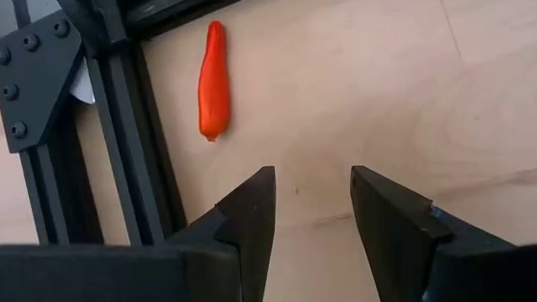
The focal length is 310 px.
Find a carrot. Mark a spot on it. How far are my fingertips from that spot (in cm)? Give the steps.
Where the fingertips would meet: at (314, 186), depth ~ 11.0 cm
Carrot: at (215, 96), depth ~ 14.7 cm
Forward = object depth - fingertip depth = 14.7 - 11.0 = 3.7 cm
Right of the fingertips ~ -4.3 cm
Down from the fingertips ~ -3.6 cm
Total distance = sqrt(forward**2 + right**2 + down**2) = sqrt(3.7**2 + (-4.3)**2 + (-3.6)**2) = 6.7 cm
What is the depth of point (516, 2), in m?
0.125
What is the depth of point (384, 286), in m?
0.081
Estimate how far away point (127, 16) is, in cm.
14.6
